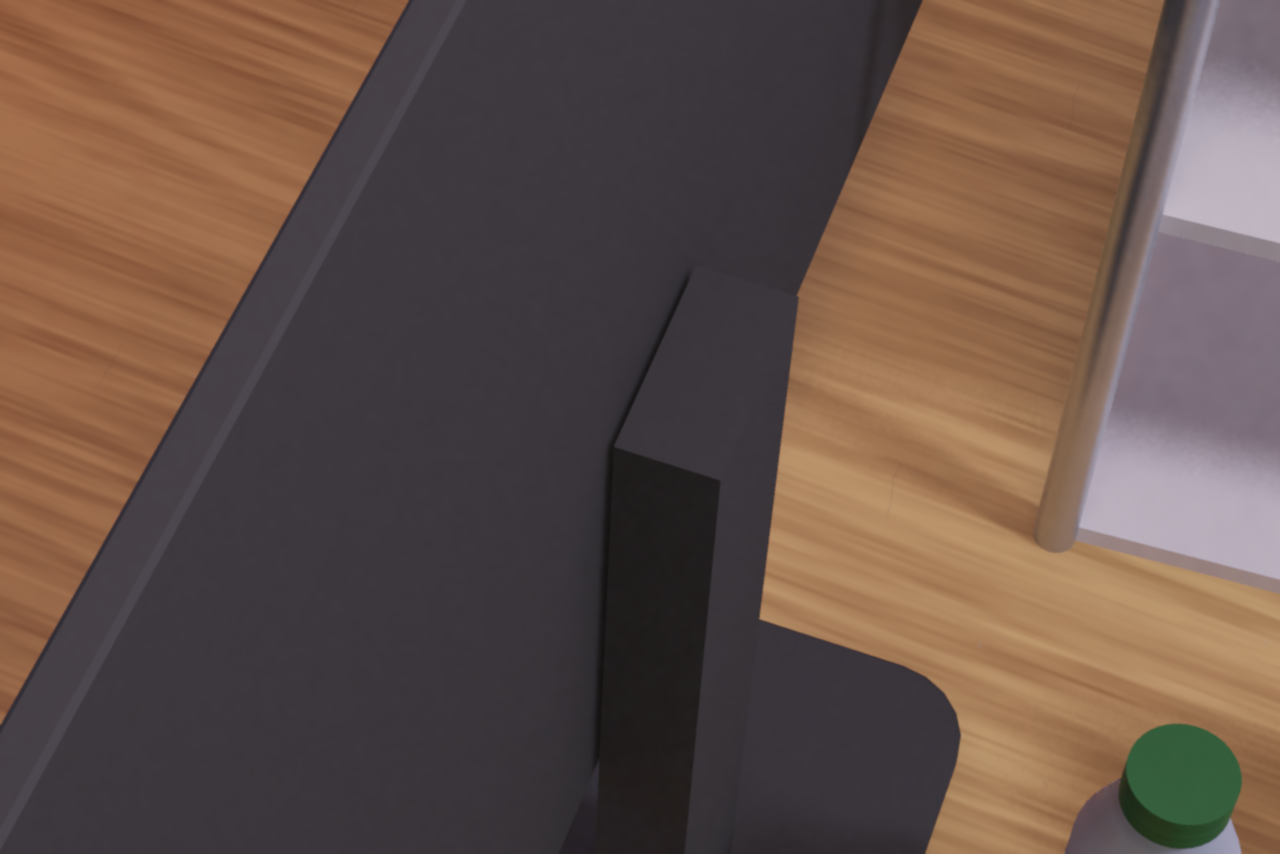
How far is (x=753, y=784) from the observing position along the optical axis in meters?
0.939

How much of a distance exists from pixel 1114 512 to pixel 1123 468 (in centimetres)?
1.8

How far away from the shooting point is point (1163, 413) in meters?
1.029

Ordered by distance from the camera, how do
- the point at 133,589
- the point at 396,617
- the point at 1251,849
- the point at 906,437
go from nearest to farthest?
the point at 133,589 < the point at 396,617 < the point at 1251,849 < the point at 906,437

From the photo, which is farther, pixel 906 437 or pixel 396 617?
pixel 906 437

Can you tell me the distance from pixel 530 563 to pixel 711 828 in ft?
0.786

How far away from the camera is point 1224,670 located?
980mm

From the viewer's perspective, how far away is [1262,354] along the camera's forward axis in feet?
3.428

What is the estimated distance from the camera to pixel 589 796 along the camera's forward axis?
935 mm

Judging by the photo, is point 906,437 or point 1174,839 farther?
point 906,437

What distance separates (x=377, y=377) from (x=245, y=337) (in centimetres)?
5.8

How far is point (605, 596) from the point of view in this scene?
2.417ft

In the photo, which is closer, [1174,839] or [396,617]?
[396,617]

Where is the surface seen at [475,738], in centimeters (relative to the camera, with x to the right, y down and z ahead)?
(-3.4, 6.4, 63.8)

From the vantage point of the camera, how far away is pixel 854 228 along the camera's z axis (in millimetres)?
1081

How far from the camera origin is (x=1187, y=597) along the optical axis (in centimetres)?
99.6

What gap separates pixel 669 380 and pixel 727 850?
10.34 inches

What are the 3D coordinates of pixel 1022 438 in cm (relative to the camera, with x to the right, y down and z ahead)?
(12.8, 0.4, 103.1)

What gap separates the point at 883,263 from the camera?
1.073 meters

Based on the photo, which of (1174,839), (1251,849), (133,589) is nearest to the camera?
(133,589)

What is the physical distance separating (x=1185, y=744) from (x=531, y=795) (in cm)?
18.6

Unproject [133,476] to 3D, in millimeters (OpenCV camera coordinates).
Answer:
(-166, 16, 1010)

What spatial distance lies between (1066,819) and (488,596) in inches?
15.18
